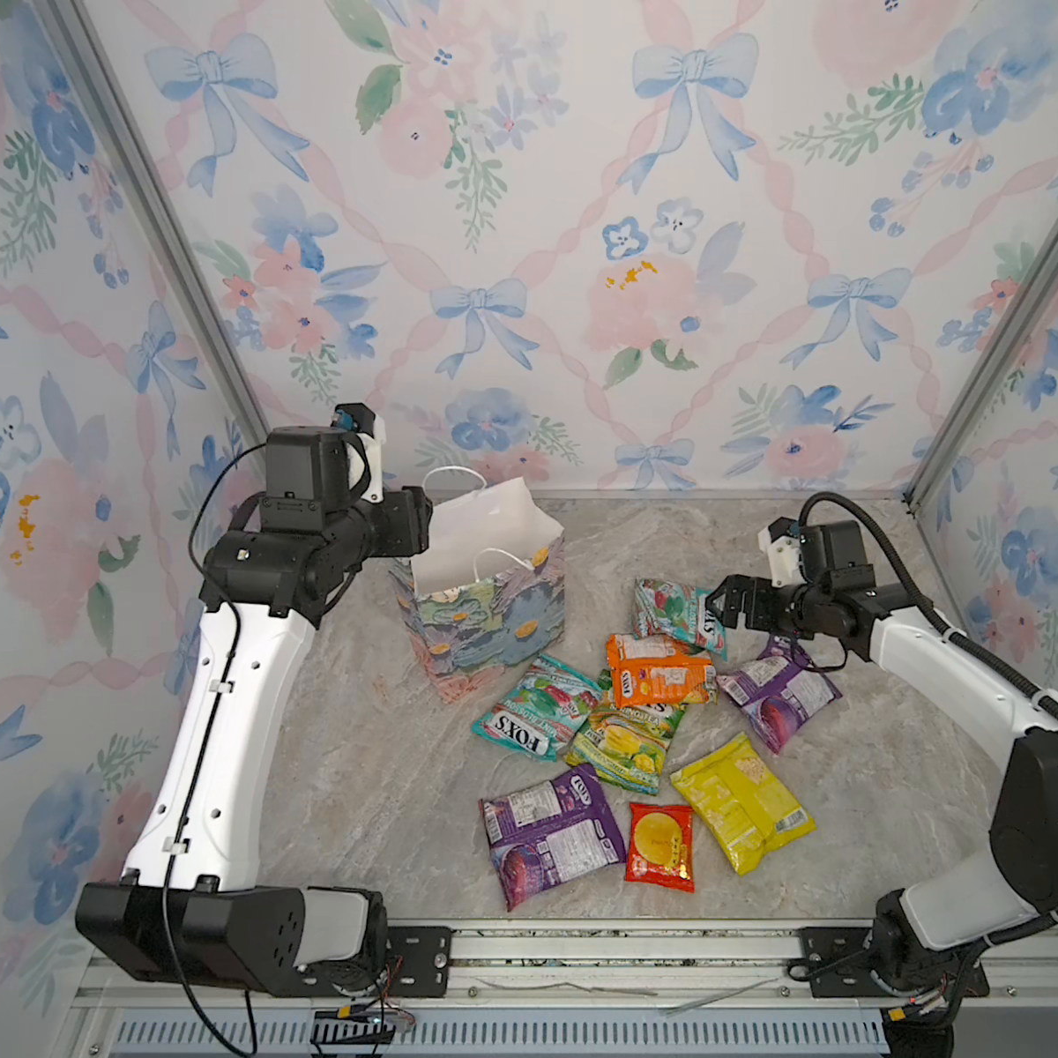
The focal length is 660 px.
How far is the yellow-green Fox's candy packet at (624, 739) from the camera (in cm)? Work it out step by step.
Edges: (580, 725), (668, 753)
Physical size ≈ 12.5 cm
Size in pixels = √((668 - 580)² + (753 - 725)²) = 92 px
Distance = focal length · physical size / size in pixels = 660 · 12.5 / 92 = 89.7 cm
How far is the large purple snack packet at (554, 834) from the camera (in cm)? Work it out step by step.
Edges: (493, 854), (615, 813)
Physical size ≈ 16.4 cm
Size in pixels = √((615 - 493)² + (854 - 813)²) = 129 px
Distance = focal length · physical size / size in pixels = 660 · 16.4 / 129 = 83.9 cm
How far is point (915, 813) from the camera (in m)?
0.867
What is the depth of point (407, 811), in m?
0.867
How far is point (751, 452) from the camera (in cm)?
120.4
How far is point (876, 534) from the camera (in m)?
0.651
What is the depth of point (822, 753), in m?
0.919
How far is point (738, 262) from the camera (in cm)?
93.9
